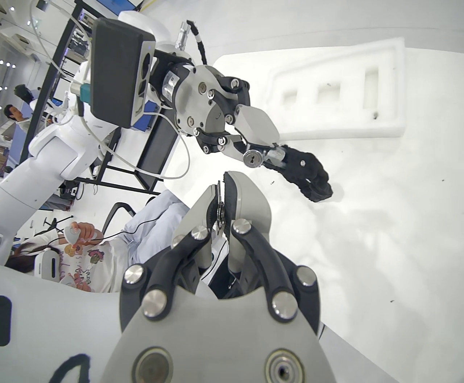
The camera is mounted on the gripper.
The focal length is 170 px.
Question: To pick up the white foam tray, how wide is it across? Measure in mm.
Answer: roughly 312 mm

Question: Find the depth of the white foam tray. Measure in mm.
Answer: roughly 363 mm

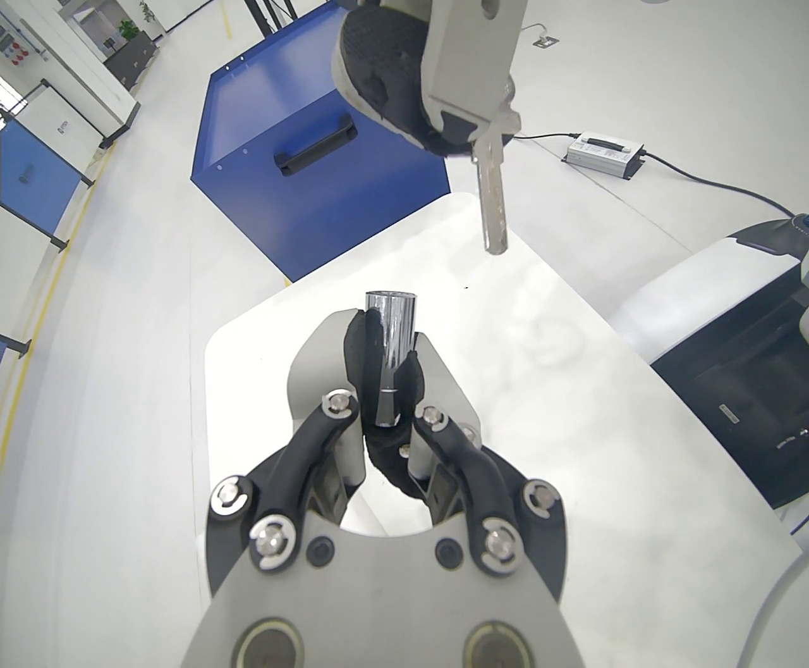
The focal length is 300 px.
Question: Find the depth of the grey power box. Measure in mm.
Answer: roughly 1155 mm

